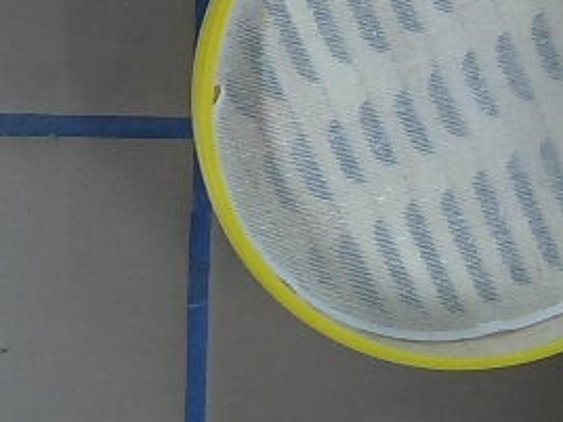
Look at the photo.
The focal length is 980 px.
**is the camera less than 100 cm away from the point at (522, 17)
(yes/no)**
Yes

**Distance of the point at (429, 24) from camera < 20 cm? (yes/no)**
No

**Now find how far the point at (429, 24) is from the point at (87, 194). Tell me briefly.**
Just about 17.0 cm.

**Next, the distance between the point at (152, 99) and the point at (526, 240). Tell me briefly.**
About 17.8 cm, straight-line.

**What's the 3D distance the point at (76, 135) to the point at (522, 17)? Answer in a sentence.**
That's roughly 20.1 cm.

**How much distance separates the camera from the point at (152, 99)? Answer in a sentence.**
The camera is 44.5 cm from the point at (152, 99).

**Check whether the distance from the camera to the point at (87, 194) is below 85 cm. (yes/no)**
Yes

